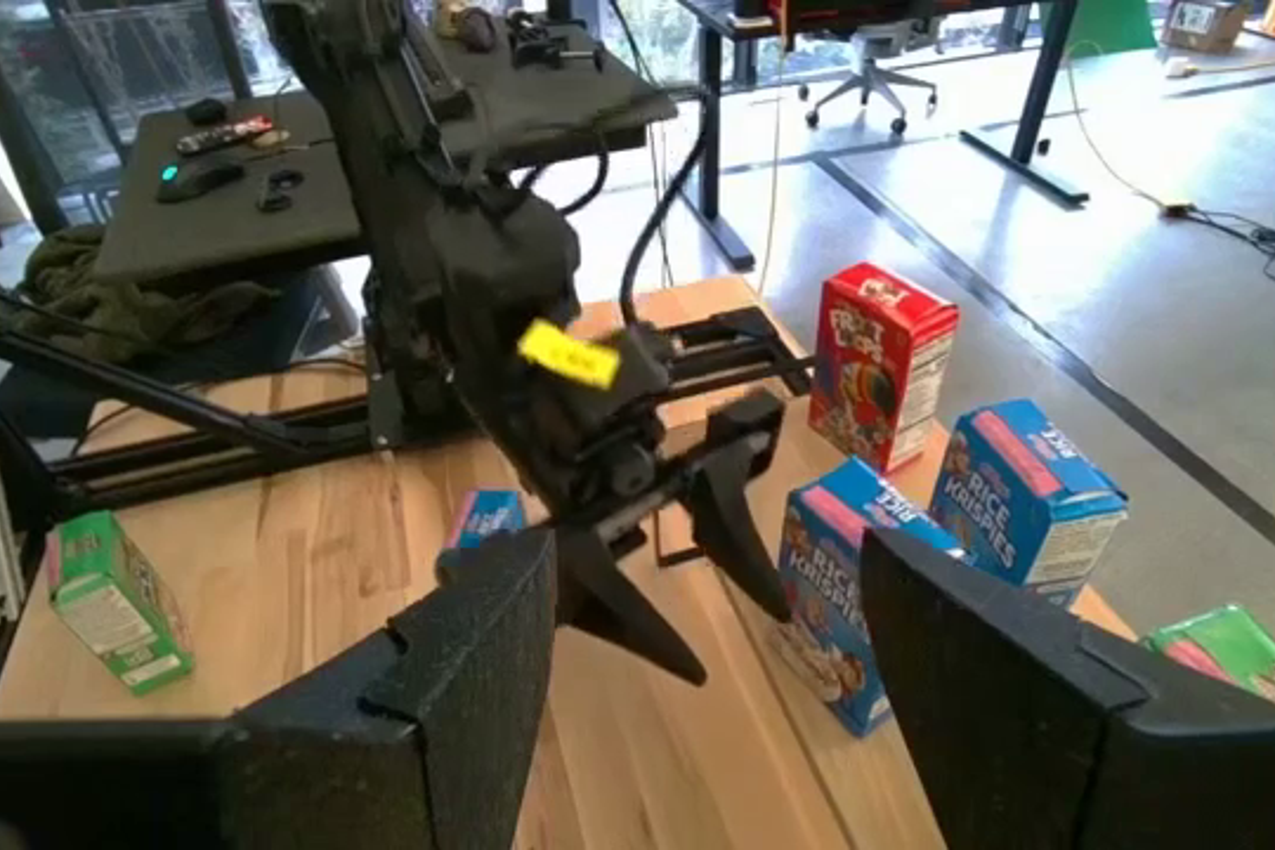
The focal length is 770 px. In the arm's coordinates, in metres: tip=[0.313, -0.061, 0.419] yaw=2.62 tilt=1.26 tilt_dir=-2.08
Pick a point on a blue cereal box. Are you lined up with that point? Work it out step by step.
Blue cereal box: at (1025, 504)
Where the gripper would land if it went straight down: below the picture
Error right in the picture: about 0.151 m
Error up in the picture: about 0.170 m
Picture right, in the arm's axes = (cos(yaw), sin(yaw)) = (cos(2.62), sin(2.62)) = (-0.867, 0.498)
Picture up, in the arm's axes = (-sin(yaw), cos(yaw)) = (-0.498, -0.867)
Move = error right * picture right + error up * picture up = 0.151 * (-0.867, 0.498) + 0.170 * (-0.498, -0.867) = (-0.216, -0.072) m
Goal = tip + move = (0.313, -0.061) + (-0.216, -0.072) = (0.097, -0.133) m
Distance to move = sqrt((-0.216)^2 + (-0.072)^2) = 0.228 m
Lined up (within 0.02 m)? 0.228 >= 0.02, so no
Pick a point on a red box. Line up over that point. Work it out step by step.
Red box: at (884, 319)
Where the gripper would land if it went straight down: below the picture
Error right in the picture: about 0.122 m
Error up in the picture: about 0.317 m
Picture right, in the arm's axes = (cos(yaw), sin(yaw)) = (cos(2.62), sin(2.62)) = (-0.867, 0.498)
Picture up, in the arm's axes = (-sin(yaw), cos(yaw)) = (-0.498, -0.867)
Move = error right * picture right + error up * picture up = 0.122 * (-0.867, 0.498) + 0.317 * (-0.498, -0.867) = (-0.264, -0.214) m
Goal = tip + move = (0.313, -0.061) + (-0.264, -0.214) = (0.049, -0.275) m
Distance to move = sqrt((-0.264)^2 + (-0.214)^2) = 0.340 m
Lined up to begin with (within 0.02 m)? 0.340 >= 0.02, so no
